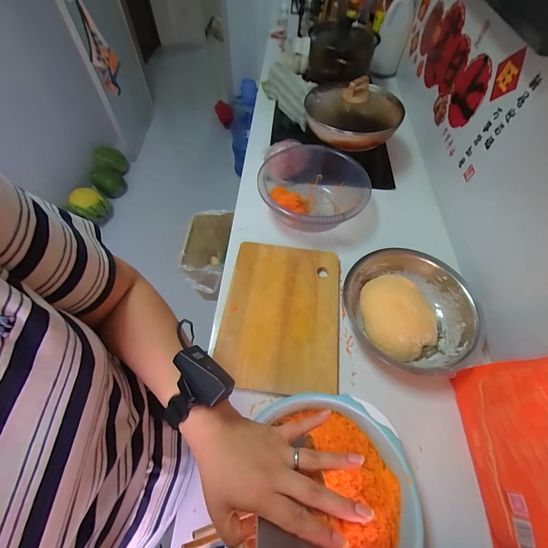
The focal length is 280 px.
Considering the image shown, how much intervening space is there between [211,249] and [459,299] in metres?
0.81

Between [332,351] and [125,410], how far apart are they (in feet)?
1.29

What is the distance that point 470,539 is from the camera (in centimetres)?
44.3

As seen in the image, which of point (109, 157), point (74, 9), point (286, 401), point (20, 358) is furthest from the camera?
point (109, 157)

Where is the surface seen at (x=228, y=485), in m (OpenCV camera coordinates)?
(-0.046, 0.214, 0.283)

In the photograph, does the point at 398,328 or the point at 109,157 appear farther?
the point at 109,157

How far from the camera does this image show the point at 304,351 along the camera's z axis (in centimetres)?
58.7

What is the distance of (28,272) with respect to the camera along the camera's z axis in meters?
0.23

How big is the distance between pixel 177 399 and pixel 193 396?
0.102 ft

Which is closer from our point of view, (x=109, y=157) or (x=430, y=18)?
(x=430, y=18)

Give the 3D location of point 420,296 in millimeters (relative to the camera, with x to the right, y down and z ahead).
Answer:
(319, 48, 607)

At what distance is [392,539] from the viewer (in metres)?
0.40

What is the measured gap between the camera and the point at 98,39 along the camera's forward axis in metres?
1.56

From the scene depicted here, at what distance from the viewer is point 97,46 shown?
1.59 m

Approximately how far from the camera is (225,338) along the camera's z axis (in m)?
0.60

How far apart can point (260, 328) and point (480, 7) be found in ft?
3.32

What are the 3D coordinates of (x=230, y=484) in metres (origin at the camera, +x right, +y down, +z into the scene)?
(-0.044, 0.213, 0.283)

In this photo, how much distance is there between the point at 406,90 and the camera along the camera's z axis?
1.09 meters

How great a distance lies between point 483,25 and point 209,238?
975mm

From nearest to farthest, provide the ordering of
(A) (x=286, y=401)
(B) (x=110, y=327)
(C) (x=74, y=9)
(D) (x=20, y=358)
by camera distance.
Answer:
(D) (x=20, y=358) → (B) (x=110, y=327) → (A) (x=286, y=401) → (C) (x=74, y=9)

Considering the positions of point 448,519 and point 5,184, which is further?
point 448,519

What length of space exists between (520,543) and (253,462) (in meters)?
0.43

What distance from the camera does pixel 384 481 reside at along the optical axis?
16.95 inches
